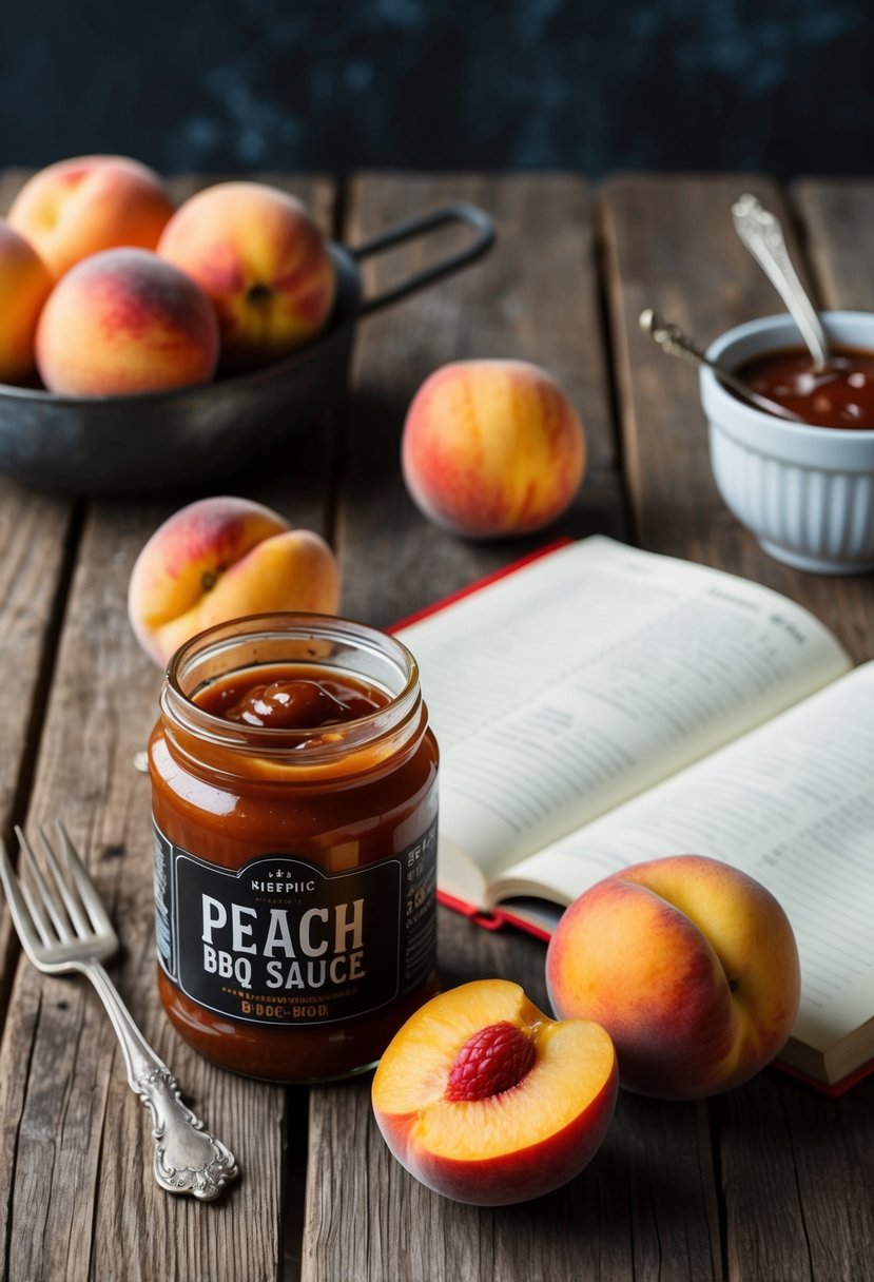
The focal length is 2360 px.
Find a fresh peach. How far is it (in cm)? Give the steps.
Location: (679, 973)
Edge pixels: (571, 907), (784, 1040)
Apparent size = sqrt((784 - 571)^2 + (1040 - 907)^2) = 251 px
True size: about 6.8 cm
Depth = focal length * true size / apparent size = 2360 * 6.8 / 251 = 63.9 cm
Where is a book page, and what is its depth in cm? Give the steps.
Location: (598, 687)
Edge pixels: (444, 749), (797, 606)
Apparent size = sqrt((797 - 444)^2 + (749 - 606)^2) = 381 px
True size: about 13.2 cm
Depth = focal length * true size / apparent size = 2360 * 13.2 / 381 = 81.8 cm
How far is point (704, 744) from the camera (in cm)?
78.4
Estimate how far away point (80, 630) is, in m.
0.879
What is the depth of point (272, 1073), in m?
0.659
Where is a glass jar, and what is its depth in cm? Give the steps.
Location: (295, 853)
Edge pixels: (291, 615), (295, 1080)
Apparent size = sqrt((295 - 291)^2 + (1080 - 615)^2) = 465 px
True size: about 12.6 cm
Depth = focal length * true size / apparent size = 2360 * 12.6 / 465 = 63.9 cm
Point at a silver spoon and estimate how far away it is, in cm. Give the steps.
Location: (780, 272)
Edge pixels: (741, 196), (828, 364)
Apparent size = sqrt((828 - 741)^2 + (364 - 196)^2) = 189 px
True size: about 7.7 cm
Depth = focal length * true size / apparent size = 2360 * 7.7 / 189 = 96.1 cm
